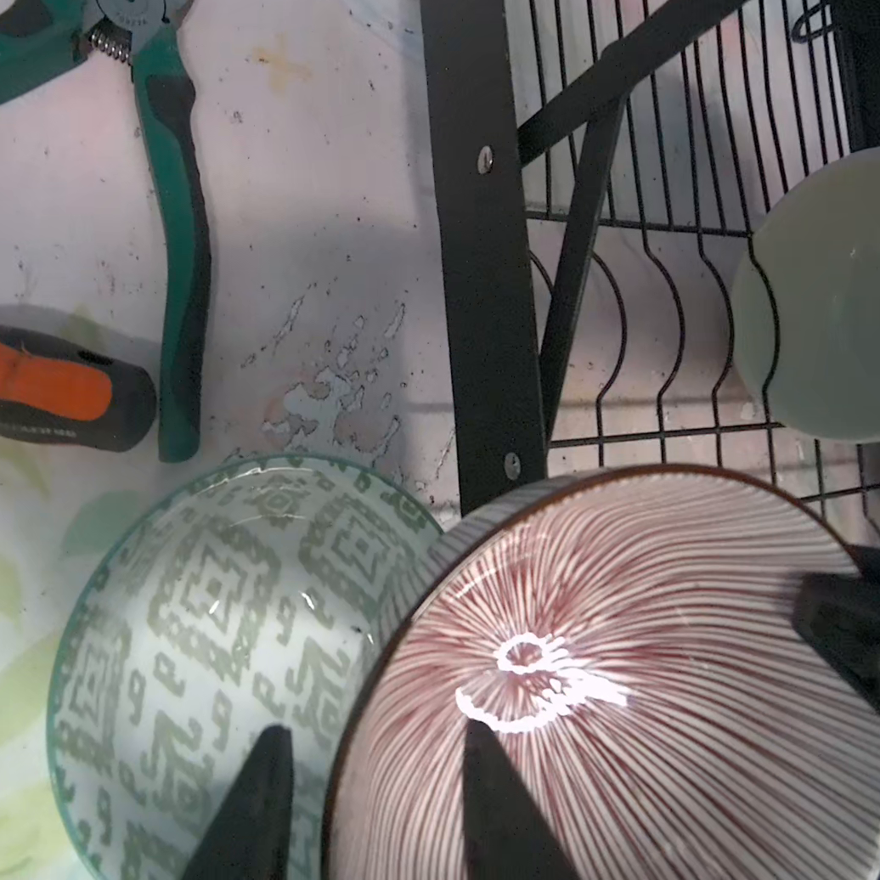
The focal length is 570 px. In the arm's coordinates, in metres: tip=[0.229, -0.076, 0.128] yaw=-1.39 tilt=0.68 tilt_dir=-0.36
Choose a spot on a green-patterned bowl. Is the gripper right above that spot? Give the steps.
Green-patterned bowl: at (237, 612)
Where the gripper would land: (362, 745)
Offset right in the picture ≈ 0.000 m
Offset up in the picture ≈ -0.001 m
Picture right, in the arm's axes = (cos(yaw), sin(yaw)) = (cos(-1.39), sin(-1.39)) = (0.180, -0.984)
Picture up, in the arm's axes = (-sin(yaw), cos(yaw)) = (0.984, 0.180)
Move = offset right × picture right + offset up × picture up = 0.000 × (0.180, -0.984) + (-0.001) × (0.984, 0.180) = (-0.001, 0.000) m
Goal = tip + move = (0.229, -0.076) + (-0.001, 0.000) = (0.228, -0.076) m
Length of the move = √((-0.001)² + 0.000²) = 0.001 m
Lined up (within 0.02 m)? 0.001 < 0.02, so yes
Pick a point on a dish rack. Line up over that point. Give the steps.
Dish rack: at (691, 28)
Where the gripper would land: (362, 745)
Offset right in the picture ≈ 0.073 m
Offset up in the picture ≈ 0.132 m
Picture right, in the arm's axes = (cos(yaw), sin(yaw)) = (cos(-1.39), sin(-1.39)) = (0.180, -0.984)
Picture up, in the arm's axes = (-sin(yaw), cos(yaw)) = (0.984, 0.180)
Move = offset right × picture right + offset up × picture up = 0.073 × (0.180, -0.984) + 0.132 × (0.984, 0.180) = (0.143, -0.048) m
Goal = tip + move = (0.229, -0.076) + (0.143, -0.048) = (0.372, -0.124) m
Length of the move = √(0.143² + (-0.048)²) = 0.151 m
Lined up before the move (within 0.02 m)? 0.151 ≥ 0.02, so no
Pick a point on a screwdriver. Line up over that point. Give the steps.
Screwdriver: at (22, 382)
Where the gripper would land: (362, 745)
Offset right in the picture ≈ -0.065 m
Offset up in the picture ≈ 0.068 m
Picture right, in the arm's axes = (cos(yaw), sin(yaw)) = (cos(-1.39), sin(-1.39)) = (0.180, -0.984)
Picture up, in the arm's axes = (-sin(yaw), cos(yaw)) = (0.984, 0.180)
Move = offset right × picture right + offset up × picture up = -0.065 × (0.180, -0.984) + 0.068 × (0.984, 0.180) = (0.055, 0.076) m
Goal = tip + move = (0.229, -0.076) + (0.055, 0.076) = (0.284, 0.000) m
Length of the move = √(0.055² + 0.076²) = 0.094 m
Lined up before the move (within 0.02 m)? 0.094 ≥ 0.02, so no
